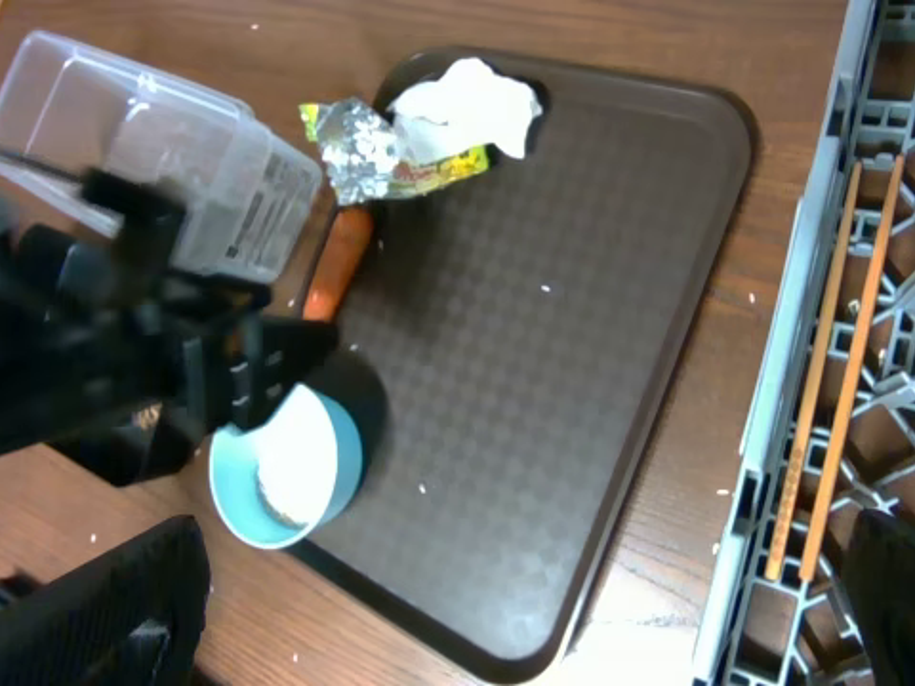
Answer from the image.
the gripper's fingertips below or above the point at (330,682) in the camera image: Above.
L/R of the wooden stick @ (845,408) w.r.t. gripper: Right.
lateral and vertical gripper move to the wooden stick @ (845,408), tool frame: Right 16.8 centimeters, down 10.0 centimeters.
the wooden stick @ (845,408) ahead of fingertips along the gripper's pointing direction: 21.6 centimeters.
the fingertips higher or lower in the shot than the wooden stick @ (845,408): Lower.
